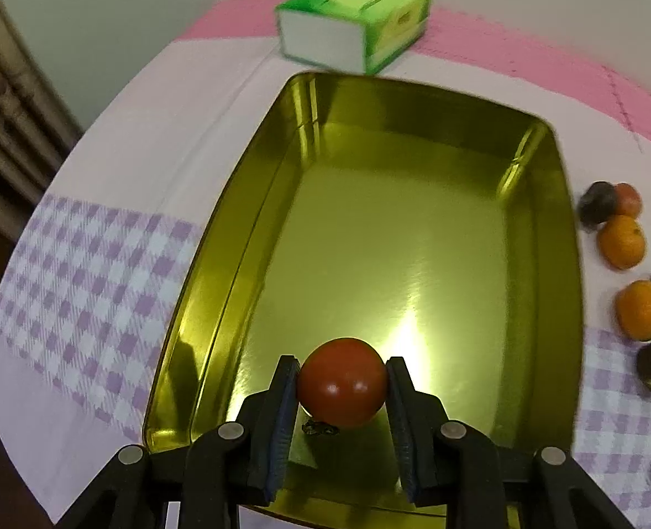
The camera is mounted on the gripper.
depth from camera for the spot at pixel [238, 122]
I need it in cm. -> 25 centimeters
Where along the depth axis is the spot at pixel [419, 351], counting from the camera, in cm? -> 17 centimeters
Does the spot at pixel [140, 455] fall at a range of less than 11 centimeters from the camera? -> Yep
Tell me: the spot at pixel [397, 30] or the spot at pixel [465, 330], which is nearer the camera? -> The spot at pixel [465, 330]
